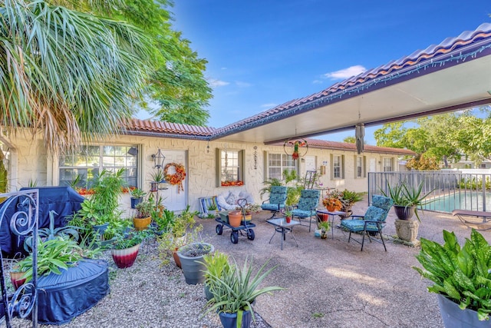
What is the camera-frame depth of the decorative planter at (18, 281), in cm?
249.8
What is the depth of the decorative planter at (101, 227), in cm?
406.2
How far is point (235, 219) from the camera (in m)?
4.766
